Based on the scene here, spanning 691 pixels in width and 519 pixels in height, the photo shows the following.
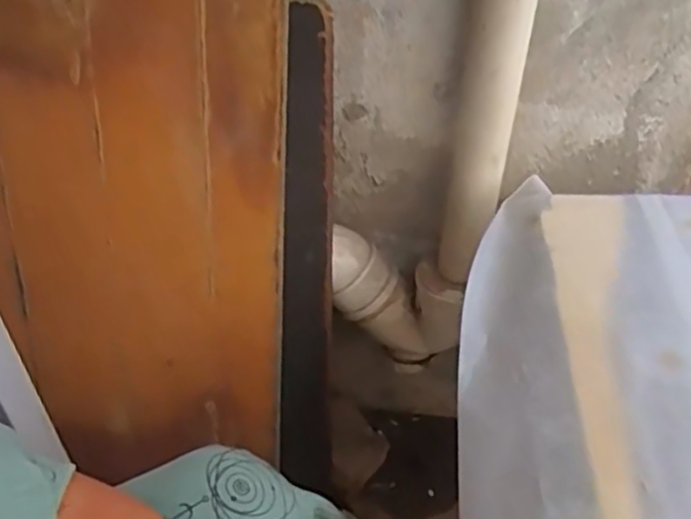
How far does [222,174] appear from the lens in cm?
62.1

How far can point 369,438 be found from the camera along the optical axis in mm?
894

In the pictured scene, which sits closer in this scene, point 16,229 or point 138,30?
point 138,30

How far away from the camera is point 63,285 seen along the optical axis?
69.8 centimetres

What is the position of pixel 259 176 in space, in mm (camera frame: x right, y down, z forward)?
(-74, -73, 608)

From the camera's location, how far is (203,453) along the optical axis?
39.6 cm

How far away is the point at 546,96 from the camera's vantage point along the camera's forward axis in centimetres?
61.6

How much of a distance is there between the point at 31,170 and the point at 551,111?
0.47 m

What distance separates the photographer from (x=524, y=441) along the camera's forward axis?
1.327ft

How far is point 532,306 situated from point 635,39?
258 mm

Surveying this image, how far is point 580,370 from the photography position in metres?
0.43

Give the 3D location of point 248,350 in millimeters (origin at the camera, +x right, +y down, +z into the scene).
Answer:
(-97, 92, 706)

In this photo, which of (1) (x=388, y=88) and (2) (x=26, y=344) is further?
(2) (x=26, y=344)

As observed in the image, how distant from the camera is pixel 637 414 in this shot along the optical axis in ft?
1.30

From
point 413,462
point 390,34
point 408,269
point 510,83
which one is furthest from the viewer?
point 413,462

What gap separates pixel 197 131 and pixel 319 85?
4.42 inches

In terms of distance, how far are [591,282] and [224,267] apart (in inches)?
13.66

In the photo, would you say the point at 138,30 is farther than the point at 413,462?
No

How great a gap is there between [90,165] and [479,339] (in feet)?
1.27

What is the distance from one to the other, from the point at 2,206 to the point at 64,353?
0.523 ft

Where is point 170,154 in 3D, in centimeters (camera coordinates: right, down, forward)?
(-15.4, -9.3, 62.1)

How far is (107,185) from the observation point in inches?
25.72

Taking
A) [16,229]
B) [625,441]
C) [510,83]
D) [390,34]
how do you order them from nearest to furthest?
[625,441], [510,83], [390,34], [16,229]
